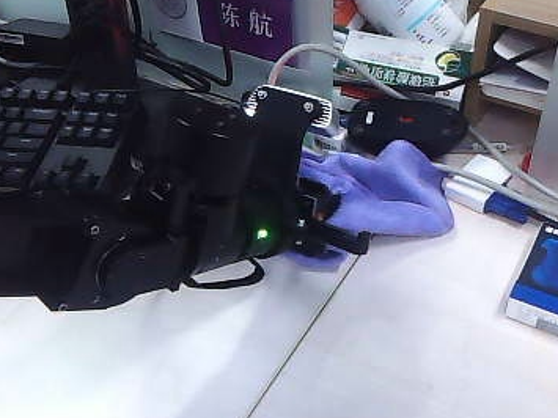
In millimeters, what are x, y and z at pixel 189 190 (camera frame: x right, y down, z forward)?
(-55, -11, 439)

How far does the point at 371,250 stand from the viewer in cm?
61.2

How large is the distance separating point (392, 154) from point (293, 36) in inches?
5.88

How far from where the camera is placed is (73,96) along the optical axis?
0.704m

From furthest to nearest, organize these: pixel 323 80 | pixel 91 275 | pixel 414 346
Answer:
pixel 323 80 > pixel 414 346 > pixel 91 275

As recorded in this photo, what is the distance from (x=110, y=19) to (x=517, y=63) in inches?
15.02

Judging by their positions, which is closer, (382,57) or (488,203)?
(488,203)

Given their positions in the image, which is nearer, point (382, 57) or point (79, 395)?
point (79, 395)

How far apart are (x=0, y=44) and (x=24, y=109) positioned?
0.175 metres

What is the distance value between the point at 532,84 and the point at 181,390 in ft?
1.338

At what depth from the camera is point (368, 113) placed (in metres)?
0.686

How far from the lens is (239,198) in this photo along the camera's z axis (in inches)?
18.46

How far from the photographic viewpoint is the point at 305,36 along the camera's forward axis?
66.4 cm

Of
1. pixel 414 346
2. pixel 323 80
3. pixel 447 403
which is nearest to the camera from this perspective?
pixel 447 403

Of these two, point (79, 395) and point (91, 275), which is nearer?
point (91, 275)

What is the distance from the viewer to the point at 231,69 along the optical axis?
73.2 centimetres

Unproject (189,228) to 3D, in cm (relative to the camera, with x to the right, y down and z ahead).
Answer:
(-5.7, 1.2, 45.3)

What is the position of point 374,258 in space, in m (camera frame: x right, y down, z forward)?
(0.081, 0.042, 0.606)

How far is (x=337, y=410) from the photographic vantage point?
50.1cm

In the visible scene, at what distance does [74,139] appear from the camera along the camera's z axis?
66.8 cm

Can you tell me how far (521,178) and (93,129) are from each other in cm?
39.5

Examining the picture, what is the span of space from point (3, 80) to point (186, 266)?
0.473 meters

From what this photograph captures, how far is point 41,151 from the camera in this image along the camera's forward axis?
2.167 ft
